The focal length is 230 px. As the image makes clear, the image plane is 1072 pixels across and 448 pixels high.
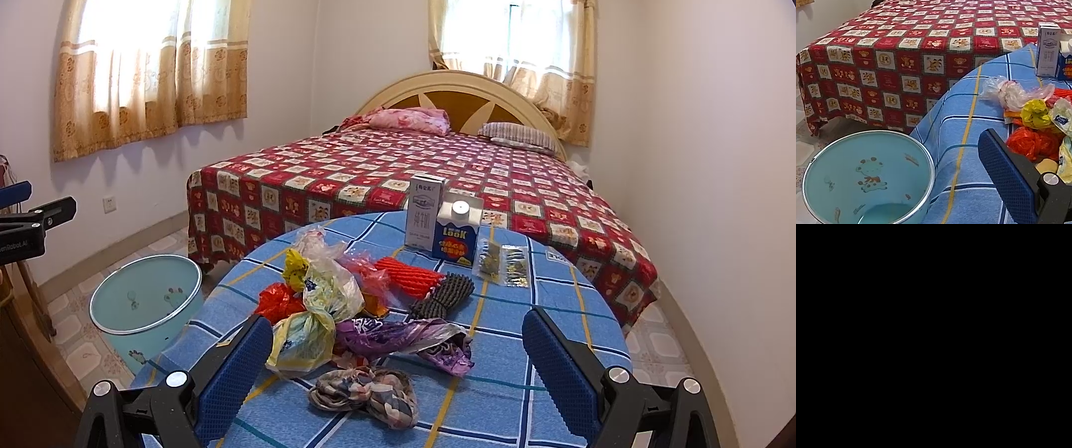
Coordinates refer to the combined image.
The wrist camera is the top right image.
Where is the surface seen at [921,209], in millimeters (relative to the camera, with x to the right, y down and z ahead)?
(-11, 141, 308)

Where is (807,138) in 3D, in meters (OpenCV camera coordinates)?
(-0.784, 0.194, 1.294)

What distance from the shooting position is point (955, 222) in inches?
11.17

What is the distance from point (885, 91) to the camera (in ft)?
3.221

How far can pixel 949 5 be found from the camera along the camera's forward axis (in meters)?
1.384

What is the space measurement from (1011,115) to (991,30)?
56.4 centimetres

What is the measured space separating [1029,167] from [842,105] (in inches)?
44.83

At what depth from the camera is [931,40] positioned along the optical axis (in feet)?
2.776

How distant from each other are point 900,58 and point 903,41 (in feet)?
0.232

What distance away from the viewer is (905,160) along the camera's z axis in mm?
456

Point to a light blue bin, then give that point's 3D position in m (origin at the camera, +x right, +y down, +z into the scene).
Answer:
(870, 195), at (-0.141, 0.205, 0.516)

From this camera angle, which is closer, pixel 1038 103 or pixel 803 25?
pixel 1038 103

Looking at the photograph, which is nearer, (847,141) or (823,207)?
(823,207)

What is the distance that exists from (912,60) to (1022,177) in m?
0.821

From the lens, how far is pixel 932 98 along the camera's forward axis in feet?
3.100

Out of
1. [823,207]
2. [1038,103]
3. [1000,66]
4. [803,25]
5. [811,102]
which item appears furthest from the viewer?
[803,25]

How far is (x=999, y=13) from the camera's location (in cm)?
111.4

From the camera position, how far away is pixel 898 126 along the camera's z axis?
109.0 cm
